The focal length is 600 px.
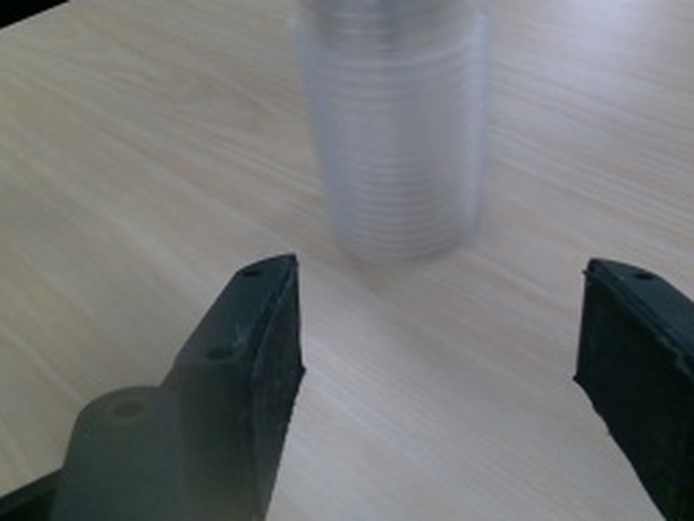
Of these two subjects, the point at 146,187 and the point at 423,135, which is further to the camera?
the point at 146,187

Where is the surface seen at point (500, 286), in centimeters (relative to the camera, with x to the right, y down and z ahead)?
(6.2, 1.1, 23.7)

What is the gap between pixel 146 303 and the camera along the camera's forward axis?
25.8 centimetres

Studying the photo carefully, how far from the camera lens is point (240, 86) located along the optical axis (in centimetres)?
37.9

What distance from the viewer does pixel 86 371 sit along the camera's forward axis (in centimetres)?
23.6

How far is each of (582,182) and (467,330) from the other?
0.104 meters

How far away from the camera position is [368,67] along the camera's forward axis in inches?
7.66

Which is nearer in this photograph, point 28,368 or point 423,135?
point 423,135

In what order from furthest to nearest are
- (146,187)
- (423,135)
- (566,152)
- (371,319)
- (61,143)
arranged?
(61,143) > (146,187) > (566,152) > (371,319) > (423,135)

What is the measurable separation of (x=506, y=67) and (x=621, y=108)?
7.7 centimetres

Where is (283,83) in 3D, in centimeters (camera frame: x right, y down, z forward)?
(-3.8, -11.0, 37.5)

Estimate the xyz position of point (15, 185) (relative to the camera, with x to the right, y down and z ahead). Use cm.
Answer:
(-17.8, -4.1, 33.3)

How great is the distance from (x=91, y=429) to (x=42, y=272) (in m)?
0.243

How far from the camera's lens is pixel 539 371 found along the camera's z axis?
207 mm

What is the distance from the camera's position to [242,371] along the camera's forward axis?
7.1cm

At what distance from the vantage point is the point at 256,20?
445 mm

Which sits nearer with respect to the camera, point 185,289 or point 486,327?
point 486,327

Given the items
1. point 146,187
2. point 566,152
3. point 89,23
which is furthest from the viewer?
point 89,23

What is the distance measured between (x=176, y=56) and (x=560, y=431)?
13.98 inches

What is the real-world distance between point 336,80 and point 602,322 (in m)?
0.141

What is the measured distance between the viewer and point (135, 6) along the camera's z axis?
1.612ft

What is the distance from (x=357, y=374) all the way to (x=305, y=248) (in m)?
0.073

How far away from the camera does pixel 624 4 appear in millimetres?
396
